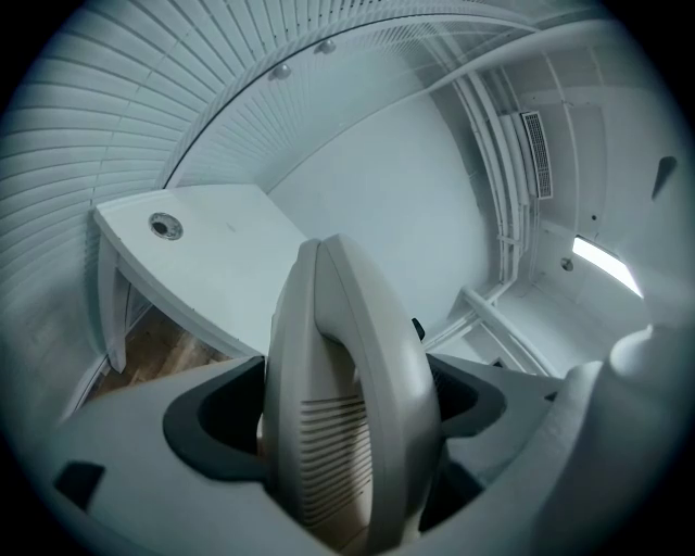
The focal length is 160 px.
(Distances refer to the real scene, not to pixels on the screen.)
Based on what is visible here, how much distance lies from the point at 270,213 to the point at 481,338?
10.458 ft

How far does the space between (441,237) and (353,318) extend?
2053 mm

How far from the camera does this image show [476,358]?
6.620 ft

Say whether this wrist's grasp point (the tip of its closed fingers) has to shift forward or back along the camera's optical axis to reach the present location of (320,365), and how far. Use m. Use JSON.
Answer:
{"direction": "back", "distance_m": 0.026}

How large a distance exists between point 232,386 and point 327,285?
0.075m

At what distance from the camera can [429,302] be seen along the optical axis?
2.285 m

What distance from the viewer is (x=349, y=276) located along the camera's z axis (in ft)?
0.299

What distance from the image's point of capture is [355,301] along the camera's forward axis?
0.273ft

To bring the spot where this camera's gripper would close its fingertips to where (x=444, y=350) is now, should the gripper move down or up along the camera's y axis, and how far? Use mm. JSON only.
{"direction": "down", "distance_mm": 1147}

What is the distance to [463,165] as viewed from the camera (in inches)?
53.03

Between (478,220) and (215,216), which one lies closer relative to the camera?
(215,216)

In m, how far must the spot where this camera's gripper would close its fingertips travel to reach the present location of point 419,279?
2.111

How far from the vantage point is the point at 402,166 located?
4.057ft

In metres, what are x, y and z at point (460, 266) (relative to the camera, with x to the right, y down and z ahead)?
(1.624, -0.161, 2.087)

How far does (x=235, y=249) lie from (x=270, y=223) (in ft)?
1.054

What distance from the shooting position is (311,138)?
0.737 meters

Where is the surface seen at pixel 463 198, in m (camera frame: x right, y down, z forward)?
(1.320, -0.915, 1.548)

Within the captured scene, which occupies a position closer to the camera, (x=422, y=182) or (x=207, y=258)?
(x=207, y=258)

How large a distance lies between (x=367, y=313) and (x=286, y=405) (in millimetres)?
65

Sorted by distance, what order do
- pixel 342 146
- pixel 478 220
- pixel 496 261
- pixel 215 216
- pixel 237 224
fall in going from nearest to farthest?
pixel 215 216 < pixel 237 224 < pixel 342 146 < pixel 478 220 < pixel 496 261

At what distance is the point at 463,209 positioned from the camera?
1.619 meters

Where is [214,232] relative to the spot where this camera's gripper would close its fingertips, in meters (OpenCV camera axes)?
(-0.305, -0.153, 0.190)

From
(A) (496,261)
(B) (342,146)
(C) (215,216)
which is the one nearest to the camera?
(C) (215,216)

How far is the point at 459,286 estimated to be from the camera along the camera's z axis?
90.45 inches

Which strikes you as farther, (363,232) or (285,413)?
(363,232)

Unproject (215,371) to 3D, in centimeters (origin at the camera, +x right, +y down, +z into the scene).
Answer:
(-7.0, 5.0, 6.6)

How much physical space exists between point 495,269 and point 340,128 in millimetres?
3016
